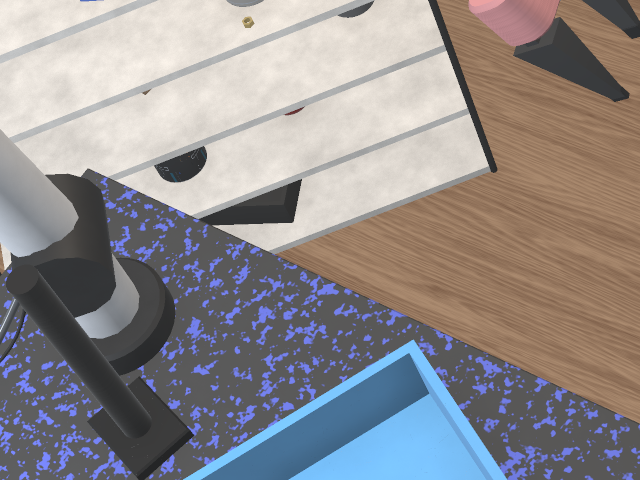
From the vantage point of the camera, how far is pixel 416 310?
2412 mm

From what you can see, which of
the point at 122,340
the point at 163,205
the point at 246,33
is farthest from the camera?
the point at 246,33

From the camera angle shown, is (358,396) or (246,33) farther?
(246,33)

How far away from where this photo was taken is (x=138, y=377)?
164.7 centimetres

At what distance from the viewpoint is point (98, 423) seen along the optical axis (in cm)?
163.1

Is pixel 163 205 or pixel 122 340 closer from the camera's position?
pixel 122 340

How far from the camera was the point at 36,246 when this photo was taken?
1.536 metres

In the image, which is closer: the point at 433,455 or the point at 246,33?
the point at 433,455

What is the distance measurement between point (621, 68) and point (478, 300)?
0.420m

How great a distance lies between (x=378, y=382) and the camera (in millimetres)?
1513

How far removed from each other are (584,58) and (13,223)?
1.644 feet

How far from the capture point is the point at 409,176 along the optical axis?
2527 millimetres

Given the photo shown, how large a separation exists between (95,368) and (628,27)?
54.9 centimetres

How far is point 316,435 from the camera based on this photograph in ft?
5.005

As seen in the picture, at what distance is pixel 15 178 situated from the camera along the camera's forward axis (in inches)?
58.38

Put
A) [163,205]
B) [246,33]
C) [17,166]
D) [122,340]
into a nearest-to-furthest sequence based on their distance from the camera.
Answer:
[17,166] < [122,340] < [163,205] < [246,33]

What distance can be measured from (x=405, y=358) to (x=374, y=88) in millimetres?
1001

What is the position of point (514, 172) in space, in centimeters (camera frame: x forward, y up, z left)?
(249.3, 9.5, -27.3)

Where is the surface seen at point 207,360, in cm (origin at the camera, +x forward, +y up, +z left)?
(165.3, -11.2, 10.5)

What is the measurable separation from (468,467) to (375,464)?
8.3cm

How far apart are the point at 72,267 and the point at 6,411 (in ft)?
0.713

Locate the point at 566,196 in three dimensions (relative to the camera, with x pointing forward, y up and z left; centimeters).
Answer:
(244.4, 6.0, -34.0)

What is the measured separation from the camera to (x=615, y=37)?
257.5 centimetres
